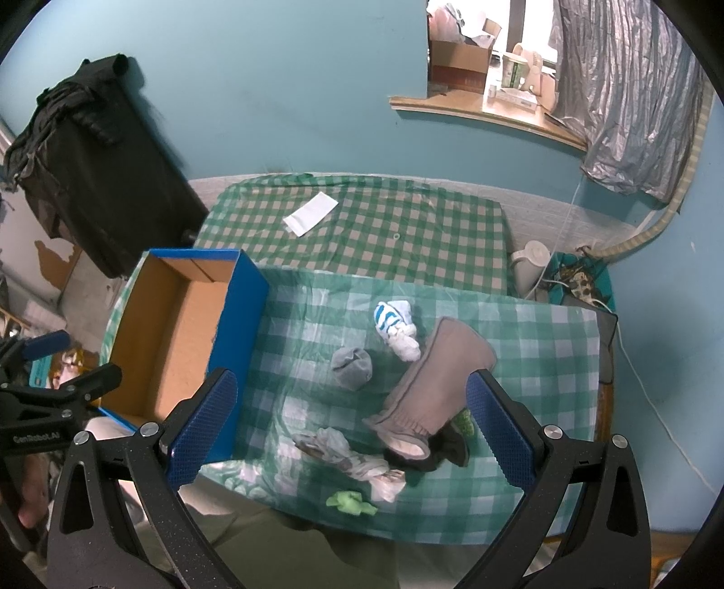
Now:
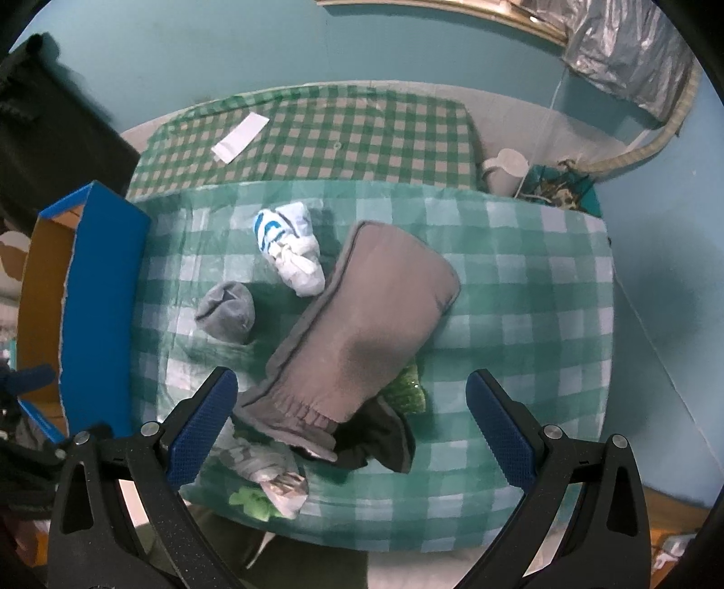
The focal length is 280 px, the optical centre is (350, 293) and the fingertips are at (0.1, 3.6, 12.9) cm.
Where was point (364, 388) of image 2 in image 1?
[447, 414]
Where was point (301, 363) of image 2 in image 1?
[411, 399]
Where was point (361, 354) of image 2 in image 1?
[446, 396]
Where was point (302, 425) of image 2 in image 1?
[414, 433]
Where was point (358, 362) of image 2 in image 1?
[444, 400]
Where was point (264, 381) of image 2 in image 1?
[385, 411]
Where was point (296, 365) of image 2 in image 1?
[408, 401]
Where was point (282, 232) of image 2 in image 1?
[397, 320]
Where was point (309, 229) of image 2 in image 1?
[411, 319]
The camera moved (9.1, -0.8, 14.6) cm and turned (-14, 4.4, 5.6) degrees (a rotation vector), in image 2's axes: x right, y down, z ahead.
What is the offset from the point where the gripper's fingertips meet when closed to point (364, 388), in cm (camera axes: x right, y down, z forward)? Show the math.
Match in image 1: (447, 414)
Lens distortion: too large to triangulate
Estimated depth ≈ 17.8 cm
Right of the camera ≈ 0.9 cm
Down from the camera ≈ 6.3 cm
From the fingertips = (right, down, depth) − fingertips = (0.9, 6.3, 17.8) − (0.1, 3.6, 12.9) = (0.8, 2.7, 4.9) cm
Between the fingers? no
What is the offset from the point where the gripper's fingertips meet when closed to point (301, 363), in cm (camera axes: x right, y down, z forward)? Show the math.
Match in image 1: (411, 399)
Lens distortion: too large to triangulate
Estimated depth ≈ 18.6 cm
Right of the camera ≈ -3.4 cm
Down from the camera ≈ 4.8 cm
From the fingertips = (right, down, depth) − fingertips = (-3.4, 4.8, 18.6) − (0.1, 3.6, 12.9) = (-3.5, 1.2, 5.7) cm
Between the fingers? no
